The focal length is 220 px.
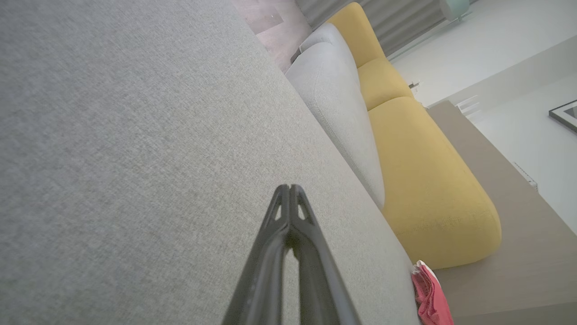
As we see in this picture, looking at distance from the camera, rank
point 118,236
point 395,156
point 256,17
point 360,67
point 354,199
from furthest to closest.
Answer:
point 360,67 > point 256,17 > point 395,156 > point 354,199 > point 118,236

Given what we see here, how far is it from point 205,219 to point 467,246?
0.986 m

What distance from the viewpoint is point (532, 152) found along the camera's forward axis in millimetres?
1238

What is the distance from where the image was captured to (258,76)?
11.76 inches

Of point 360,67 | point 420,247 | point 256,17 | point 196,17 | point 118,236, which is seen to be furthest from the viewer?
point 360,67

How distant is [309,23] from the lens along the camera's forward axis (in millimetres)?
3300

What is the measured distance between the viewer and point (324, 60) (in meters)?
1.027

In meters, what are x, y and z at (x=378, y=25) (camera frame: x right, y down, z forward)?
(1.324, -2.148, 3.169)

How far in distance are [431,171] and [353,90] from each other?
0.560 meters

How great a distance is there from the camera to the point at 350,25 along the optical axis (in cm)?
250.0

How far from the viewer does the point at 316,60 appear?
1035 millimetres

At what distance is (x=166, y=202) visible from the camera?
5.44 inches

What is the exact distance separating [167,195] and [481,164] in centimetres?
149.7

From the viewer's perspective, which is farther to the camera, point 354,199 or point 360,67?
point 360,67

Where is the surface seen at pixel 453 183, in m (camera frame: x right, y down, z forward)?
(0.635, 0.043, 0.829)

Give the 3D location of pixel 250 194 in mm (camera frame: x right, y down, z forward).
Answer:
(-34, 20, 195)

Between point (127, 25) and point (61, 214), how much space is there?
147 mm

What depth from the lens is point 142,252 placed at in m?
0.120

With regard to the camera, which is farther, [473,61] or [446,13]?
[446,13]

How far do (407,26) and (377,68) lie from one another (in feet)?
5.218

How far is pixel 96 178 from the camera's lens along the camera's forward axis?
115 millimetres

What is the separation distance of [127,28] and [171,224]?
0.153 m
